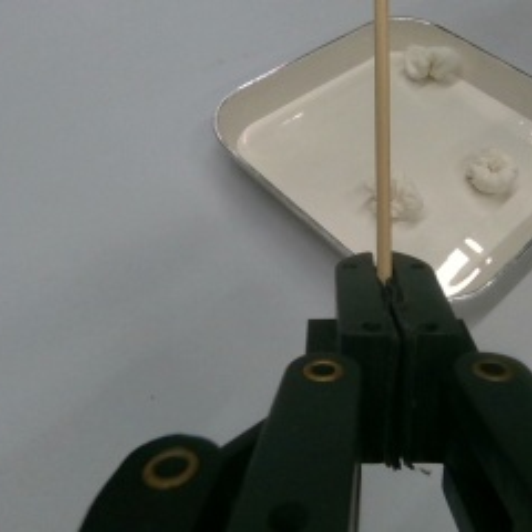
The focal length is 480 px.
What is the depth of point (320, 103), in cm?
25.6
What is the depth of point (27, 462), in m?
0.153
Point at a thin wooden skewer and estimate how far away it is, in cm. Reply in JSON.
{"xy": [380, 267], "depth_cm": 10.3}
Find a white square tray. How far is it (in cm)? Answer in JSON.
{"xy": [295, 116], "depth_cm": 24.9}
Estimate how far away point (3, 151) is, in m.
0.229
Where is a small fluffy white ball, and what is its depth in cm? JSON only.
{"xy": [490, 171], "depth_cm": 22.5}
